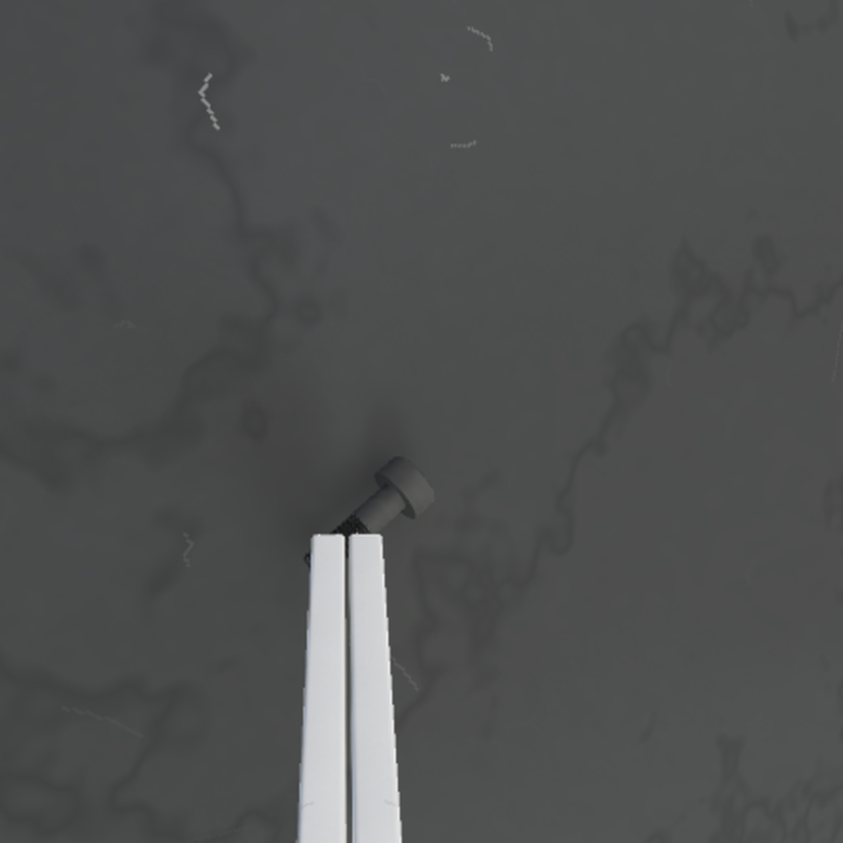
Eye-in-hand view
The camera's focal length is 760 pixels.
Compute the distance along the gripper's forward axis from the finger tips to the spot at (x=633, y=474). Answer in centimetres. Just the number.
5
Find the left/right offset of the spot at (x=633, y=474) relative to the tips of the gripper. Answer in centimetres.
right: 7
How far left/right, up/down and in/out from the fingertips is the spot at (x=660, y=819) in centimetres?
right: 8, down: 10 and forward: 1
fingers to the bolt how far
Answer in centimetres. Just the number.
2
